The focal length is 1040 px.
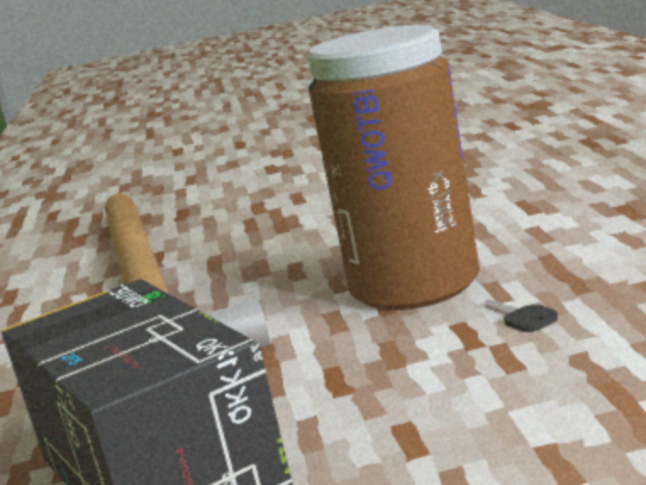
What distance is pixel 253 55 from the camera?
1671 millimetres

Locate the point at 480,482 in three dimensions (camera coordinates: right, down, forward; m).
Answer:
(0.063, 0.097, 0.414)

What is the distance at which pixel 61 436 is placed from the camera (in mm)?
447

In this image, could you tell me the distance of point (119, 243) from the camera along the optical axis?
74.9 cm

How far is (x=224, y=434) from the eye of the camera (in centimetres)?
41.4

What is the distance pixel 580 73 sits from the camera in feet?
3.595

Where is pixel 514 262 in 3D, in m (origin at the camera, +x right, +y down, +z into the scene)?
(0.117, 0.012, 0.631)

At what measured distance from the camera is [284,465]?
431mm

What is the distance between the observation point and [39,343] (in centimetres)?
45.9

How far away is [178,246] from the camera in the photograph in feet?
2.598
